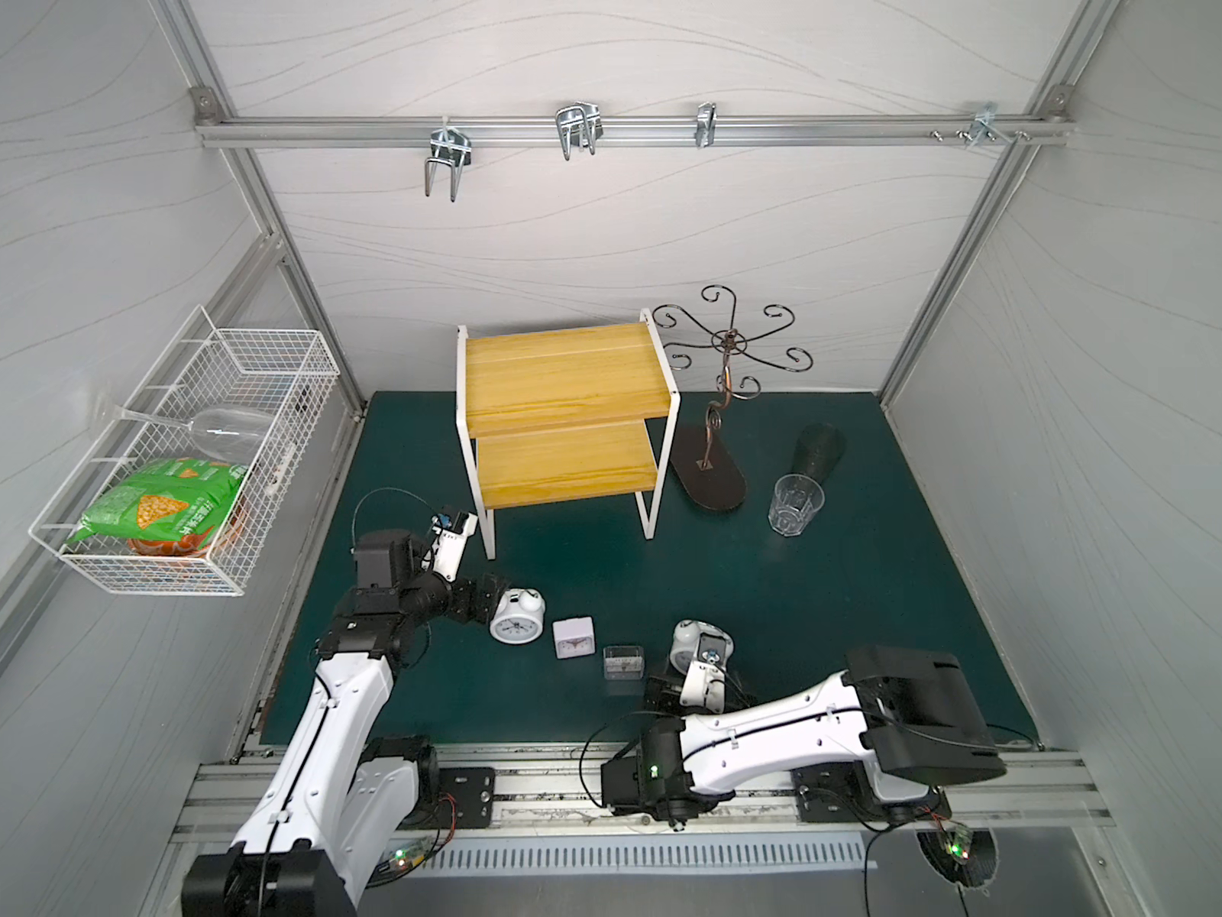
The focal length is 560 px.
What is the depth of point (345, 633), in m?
0.57
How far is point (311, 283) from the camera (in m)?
1.03
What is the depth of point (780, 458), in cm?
105.7
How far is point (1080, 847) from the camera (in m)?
0.72
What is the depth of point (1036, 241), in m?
0.87
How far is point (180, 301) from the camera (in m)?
0.74
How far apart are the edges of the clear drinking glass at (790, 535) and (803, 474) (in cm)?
11.3
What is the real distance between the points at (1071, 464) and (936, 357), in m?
0.39
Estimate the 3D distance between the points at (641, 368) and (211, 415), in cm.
55.3
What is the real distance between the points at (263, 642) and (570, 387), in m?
0.67
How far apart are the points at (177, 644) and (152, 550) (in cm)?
20.0
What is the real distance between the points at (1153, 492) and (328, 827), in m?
0.94
